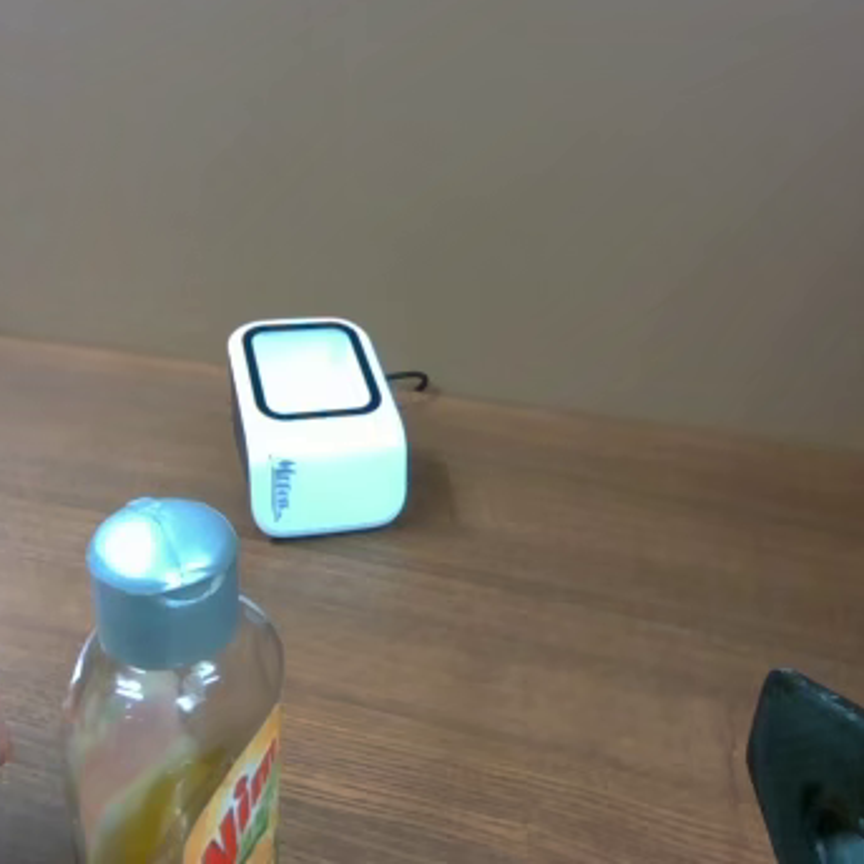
up or down in the picture so the gripper points at the yellow bottle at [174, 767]
down
You're trying to reach the yellow bottle. Move left or right?
left
Along the tool's pointing axis, how far past the tip is the yellow bottle in cm?
5.6 cm
